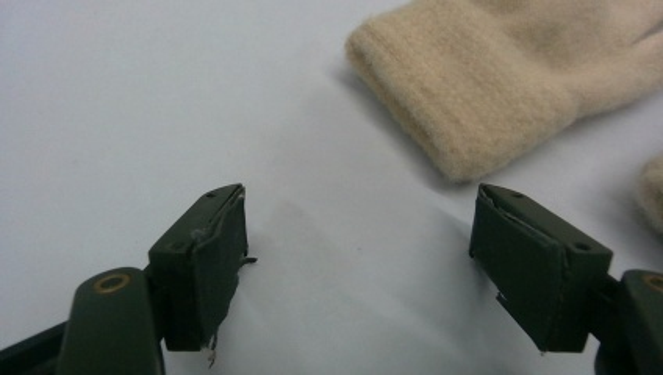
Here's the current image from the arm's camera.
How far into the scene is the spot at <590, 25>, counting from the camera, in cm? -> The distance from the camera to the spot at <590, 25> is 13.6 cm.
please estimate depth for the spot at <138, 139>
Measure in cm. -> The spot at <138, 139> is at a depth of 13.6 cm.
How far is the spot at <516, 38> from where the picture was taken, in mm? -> The distance from the camera to the spot at <516, 38> is 132 mm.
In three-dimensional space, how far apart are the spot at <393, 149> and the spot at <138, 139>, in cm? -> The real-world distance between the spot at <393, 149> and the spot at <138, 139> is approximately 10.2 cm.
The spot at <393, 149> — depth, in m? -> Looking through the camera, the spot at <393, 149> is about 0.137 m away.
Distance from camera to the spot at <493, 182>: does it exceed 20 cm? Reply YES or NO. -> NO
